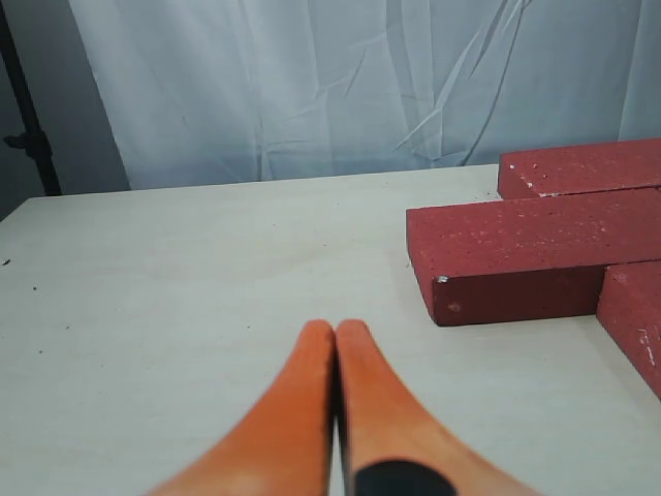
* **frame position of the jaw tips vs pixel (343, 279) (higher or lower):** lower
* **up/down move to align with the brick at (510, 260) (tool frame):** 9.7 centimeters down
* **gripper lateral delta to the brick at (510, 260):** 14.2 centimeters to the right
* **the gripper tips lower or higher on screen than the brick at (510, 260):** lower
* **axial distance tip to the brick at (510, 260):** 26.9 centimeters
